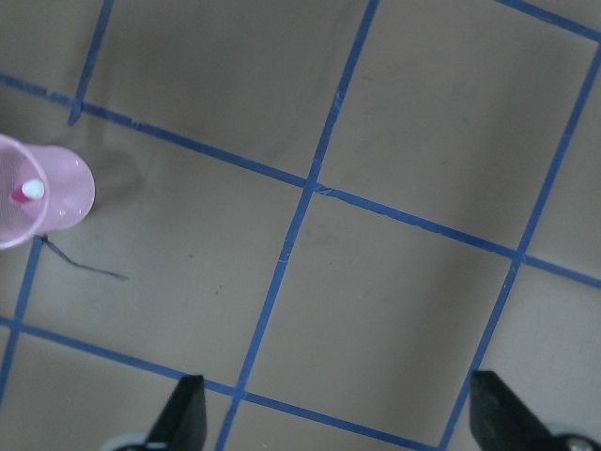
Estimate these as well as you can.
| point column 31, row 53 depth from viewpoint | 0.429 meters. |
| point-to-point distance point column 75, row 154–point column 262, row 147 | 0.189 meters. |
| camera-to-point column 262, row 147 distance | 0.448 meters. |
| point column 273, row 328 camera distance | 0.472 meters. |
